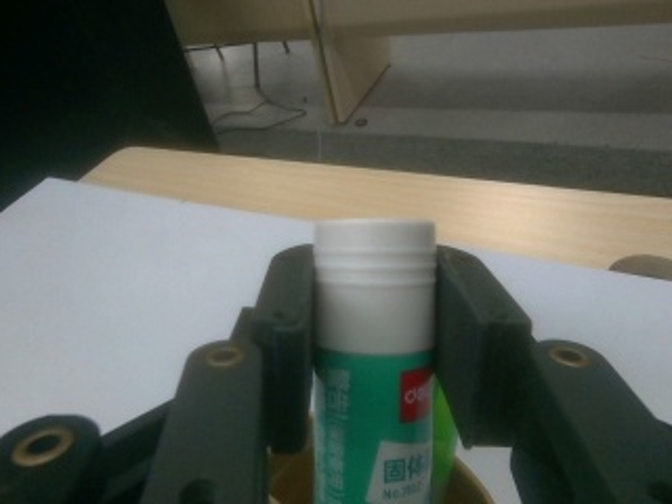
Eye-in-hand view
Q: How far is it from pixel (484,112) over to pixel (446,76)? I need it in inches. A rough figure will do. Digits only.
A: 14
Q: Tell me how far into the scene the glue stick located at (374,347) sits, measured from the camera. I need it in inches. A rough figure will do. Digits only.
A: 3
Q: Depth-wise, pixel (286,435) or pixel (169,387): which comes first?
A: pixel (286,435)
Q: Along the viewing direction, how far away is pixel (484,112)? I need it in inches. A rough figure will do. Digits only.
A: 66
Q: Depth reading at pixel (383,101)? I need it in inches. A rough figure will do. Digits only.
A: 73
